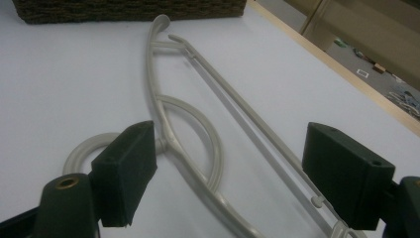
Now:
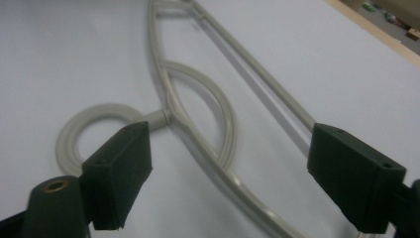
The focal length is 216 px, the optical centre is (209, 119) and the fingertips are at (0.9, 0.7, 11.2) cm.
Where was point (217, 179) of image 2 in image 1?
[207, 200]
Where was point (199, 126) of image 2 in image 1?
[191, 153]
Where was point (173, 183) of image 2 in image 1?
[168, 205]
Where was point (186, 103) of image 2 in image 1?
[179, 133]
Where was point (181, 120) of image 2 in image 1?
[175, 148]
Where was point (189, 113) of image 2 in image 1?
[182, 142]
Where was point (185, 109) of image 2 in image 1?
[178, 138]
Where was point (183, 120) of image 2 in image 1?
[177, 148]
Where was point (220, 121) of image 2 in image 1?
[209, 149]
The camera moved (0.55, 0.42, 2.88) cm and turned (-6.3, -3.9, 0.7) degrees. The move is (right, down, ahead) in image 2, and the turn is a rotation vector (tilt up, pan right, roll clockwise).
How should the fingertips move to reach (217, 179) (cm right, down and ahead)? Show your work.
Match in image 1: (207, 200)
Lens distortion: small
Without the rotation = (207, 200) rotated by (6.3, 3.9, -0.7) degrees = (222, 174)
Disparity in x = 222 - 217 = 5 px, too small to triangulate
Depth ≈ 16.2 cm
Right of the camera = (x - centre x) × depth / focal length = (217 - 209) × 16.2 / 216 = 0.6 cm
Down from the camera = (y - centre y) × depth / focal length = (179 - 119) × 16.2 / 216 = 4.5 cm
From the fingertips = (right, down, depth) - fingertips = (0.6, 4.5, 16.2) - (0.9, 0.7, 11.2) = (-0.3, 3.8, 5.0) cm
Between the fingers? no
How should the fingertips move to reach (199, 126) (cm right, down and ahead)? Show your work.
Match in image 1: (191, 153)
Lens distortion: small
Without the rotation = (191, 153) rotated by (6.3, 3.9, -0.7) degrees = (206, 129)
Disparity in x = 206 - 199 = 7 px, too small to triangulate
Depth ≈ 18.6 cm
Right of the camera = (x - centre x) × depth / focal length = (199 - 209) × 18.6 / 216 = -0.9 cm
Down from the camera = (y - centre y) × depth / focal length = (126 - 119) × 18.6 / 216 = 0.6 cm
From the fingertips = (right, down, depth) - fingertips = (-0.9, 0.6, 18.6) - (0.9, 0.7, 11.2) = (-1.8, -0.1, 7.4) cm
Between the fingers? no
